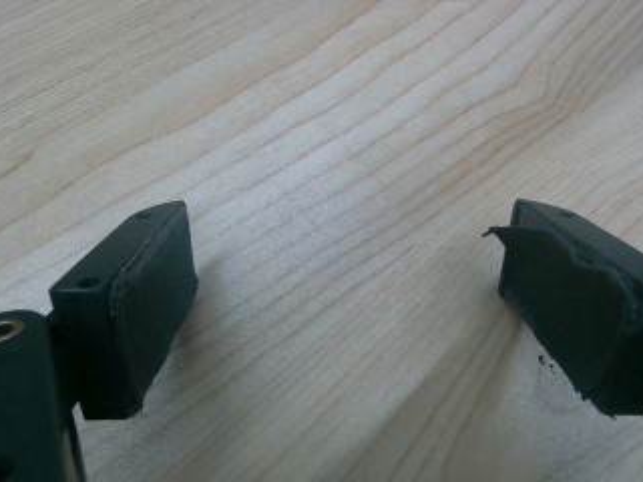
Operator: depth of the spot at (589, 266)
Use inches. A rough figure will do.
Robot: Approximately 3in
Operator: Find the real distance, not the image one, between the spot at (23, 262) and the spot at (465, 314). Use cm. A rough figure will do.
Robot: Approximately 11cm
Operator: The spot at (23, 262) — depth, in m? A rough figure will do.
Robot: Approximately 0.11m
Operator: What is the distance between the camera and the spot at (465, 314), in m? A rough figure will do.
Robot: Approximately 0.11m
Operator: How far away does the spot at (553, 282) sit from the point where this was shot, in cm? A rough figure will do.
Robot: Approximately 8cm
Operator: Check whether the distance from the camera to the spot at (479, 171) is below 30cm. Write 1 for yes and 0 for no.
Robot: 1
